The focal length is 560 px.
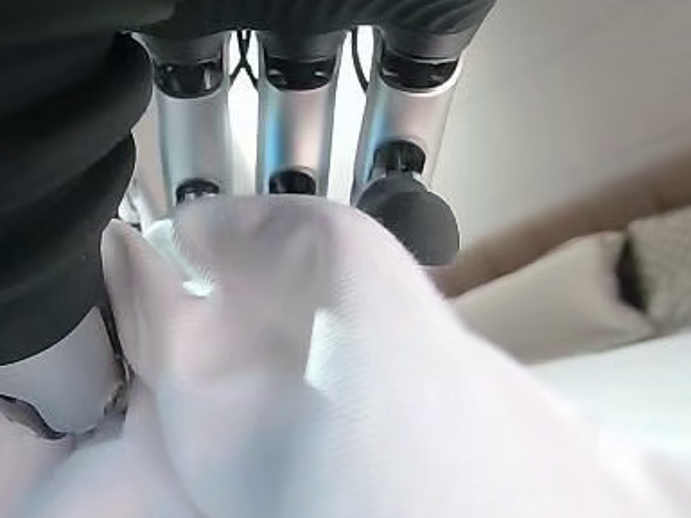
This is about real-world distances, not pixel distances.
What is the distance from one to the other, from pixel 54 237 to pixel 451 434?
0.065m

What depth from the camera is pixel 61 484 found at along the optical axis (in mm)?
89

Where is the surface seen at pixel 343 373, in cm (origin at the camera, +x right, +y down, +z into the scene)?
(0.0, 1.9, 9.6)

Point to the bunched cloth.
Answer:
[275,438]

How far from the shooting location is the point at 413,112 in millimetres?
147

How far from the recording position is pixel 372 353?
99 millimetres

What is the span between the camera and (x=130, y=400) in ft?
0.317

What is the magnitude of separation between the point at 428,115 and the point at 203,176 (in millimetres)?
58

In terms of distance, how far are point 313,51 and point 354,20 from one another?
1.9cm

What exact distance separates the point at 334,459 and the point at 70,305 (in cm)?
4.7

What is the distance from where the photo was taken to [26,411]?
88 millimetres

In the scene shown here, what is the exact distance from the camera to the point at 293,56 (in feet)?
0.423

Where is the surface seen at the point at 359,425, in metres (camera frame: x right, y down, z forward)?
(0.002, 0.027, 0.090)

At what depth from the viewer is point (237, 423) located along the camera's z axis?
9.4 cm

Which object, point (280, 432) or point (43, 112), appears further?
point (280, 432)

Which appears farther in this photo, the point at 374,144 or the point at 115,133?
the point at 374,144

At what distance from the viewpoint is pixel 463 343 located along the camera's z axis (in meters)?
0.115

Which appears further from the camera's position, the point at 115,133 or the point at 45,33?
the point at 115,133
